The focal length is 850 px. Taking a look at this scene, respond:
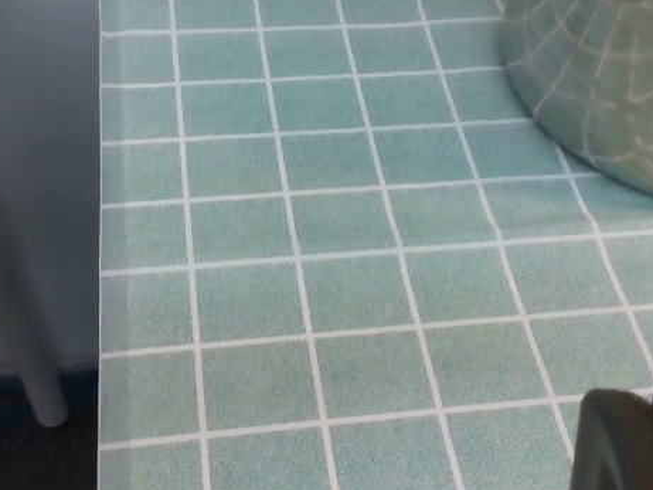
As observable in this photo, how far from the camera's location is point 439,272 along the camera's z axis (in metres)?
0.390

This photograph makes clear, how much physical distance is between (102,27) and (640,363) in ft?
1.051

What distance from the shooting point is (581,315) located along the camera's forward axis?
1.259 ft

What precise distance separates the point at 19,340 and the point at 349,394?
72.3 centimetres

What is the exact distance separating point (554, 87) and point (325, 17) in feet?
0.452

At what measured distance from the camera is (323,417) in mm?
344

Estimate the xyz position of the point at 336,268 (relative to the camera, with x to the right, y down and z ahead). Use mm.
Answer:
(4, 11, 386)

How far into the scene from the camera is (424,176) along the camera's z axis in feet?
1.388

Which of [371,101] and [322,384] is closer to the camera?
[322,384]

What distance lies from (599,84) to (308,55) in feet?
0.506

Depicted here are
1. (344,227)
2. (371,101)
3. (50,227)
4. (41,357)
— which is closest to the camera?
(344,227)

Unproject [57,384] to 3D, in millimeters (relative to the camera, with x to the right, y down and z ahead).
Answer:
(-342, 177, 1088)

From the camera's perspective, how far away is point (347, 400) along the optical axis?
1.146 feet

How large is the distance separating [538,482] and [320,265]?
0.129 m

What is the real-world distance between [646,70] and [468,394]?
0.162 m

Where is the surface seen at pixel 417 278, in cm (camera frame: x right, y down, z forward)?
(4.1, 1.5, 38.7)

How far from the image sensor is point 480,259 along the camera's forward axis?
0.396 m

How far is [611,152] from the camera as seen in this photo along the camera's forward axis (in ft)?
1.369

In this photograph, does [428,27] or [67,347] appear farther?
[67,347]

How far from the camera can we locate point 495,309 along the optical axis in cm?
38.1

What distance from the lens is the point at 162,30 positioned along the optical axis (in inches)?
18.35

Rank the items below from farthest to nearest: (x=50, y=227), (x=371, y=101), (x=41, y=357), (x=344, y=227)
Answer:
(x=41, y=357), (x=50, y=227), (x=371, y=101), (x=344, y=227)
